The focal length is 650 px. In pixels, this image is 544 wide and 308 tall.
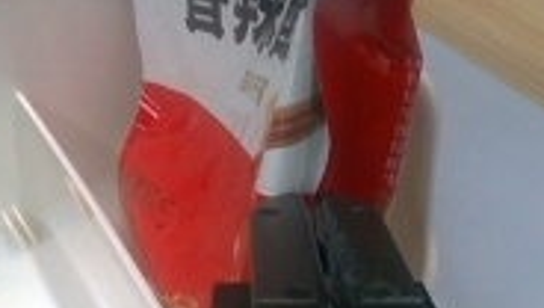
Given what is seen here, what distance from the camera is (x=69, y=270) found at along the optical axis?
0.738ft

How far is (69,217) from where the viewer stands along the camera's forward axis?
0.235 metres

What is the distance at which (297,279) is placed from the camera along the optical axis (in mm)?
82

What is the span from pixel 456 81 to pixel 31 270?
0.612 feet

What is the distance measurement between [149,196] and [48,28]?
0.209ft

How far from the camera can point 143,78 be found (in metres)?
0.233

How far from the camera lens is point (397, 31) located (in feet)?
0.341

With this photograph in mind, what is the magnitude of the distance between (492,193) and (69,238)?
154mm

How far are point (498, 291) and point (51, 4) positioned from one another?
0.167 metres

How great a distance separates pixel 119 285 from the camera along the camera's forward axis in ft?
0.717

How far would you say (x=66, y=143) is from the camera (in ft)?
0.747

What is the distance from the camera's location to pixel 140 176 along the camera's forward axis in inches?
8.15

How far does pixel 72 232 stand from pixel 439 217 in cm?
13.3

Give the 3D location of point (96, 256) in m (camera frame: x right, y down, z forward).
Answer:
(-0.063, 0.037, 0.228)

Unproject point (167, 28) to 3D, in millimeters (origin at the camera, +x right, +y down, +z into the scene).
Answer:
(-32, -38, 200)

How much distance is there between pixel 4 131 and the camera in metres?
0.215

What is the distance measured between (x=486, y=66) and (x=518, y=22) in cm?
4.0

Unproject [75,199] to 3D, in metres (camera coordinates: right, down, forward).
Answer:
(-0.070, 0.016, 0.227)
